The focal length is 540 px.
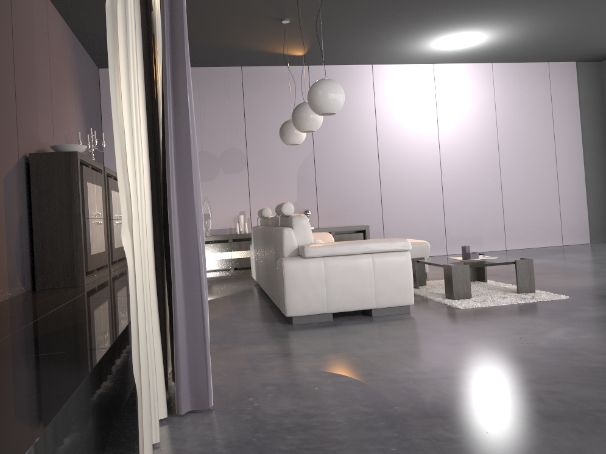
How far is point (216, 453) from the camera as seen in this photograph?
5.75 feet

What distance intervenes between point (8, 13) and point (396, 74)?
566 centimetres

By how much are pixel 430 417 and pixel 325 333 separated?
1504 mm

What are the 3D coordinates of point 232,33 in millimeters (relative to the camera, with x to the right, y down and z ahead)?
(-844, -2335, 6394)

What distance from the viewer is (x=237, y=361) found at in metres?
2.86

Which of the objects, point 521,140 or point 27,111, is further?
point 521,140

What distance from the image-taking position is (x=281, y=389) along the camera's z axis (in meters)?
2.35

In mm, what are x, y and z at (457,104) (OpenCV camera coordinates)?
(2437, -1923, 8415)

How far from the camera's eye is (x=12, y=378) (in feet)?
5.46

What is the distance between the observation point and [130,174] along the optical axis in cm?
170

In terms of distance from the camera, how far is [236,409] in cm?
214

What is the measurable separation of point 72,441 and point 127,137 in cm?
88

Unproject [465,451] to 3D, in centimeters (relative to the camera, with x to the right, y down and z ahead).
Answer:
(49, 67, 165)

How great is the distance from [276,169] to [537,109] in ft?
14.4

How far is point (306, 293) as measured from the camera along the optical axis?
371 centimetres

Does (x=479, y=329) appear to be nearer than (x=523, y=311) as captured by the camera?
Yes

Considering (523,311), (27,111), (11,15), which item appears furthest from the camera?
(27,111)

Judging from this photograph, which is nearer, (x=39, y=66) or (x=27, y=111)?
(x=27, y=111)

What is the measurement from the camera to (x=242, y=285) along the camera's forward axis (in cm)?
622

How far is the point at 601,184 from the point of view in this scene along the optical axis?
29.1 ft

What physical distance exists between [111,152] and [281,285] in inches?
187

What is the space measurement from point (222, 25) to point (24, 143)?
2.82 meters

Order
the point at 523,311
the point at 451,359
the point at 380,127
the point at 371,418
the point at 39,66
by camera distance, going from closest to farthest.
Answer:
1. the point at 371,418
2. the point at 451,359
3. the point at 523,311
4. the point at 39,66
5. the point at 380,127
